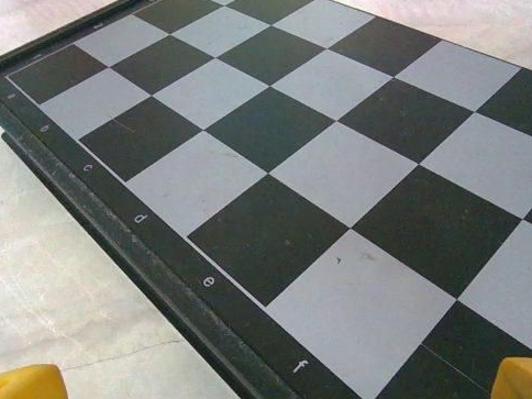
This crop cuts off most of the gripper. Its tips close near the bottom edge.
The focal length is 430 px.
[request] Is the board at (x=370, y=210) less than 4.2 cm from where the fingers end?
[reply] No
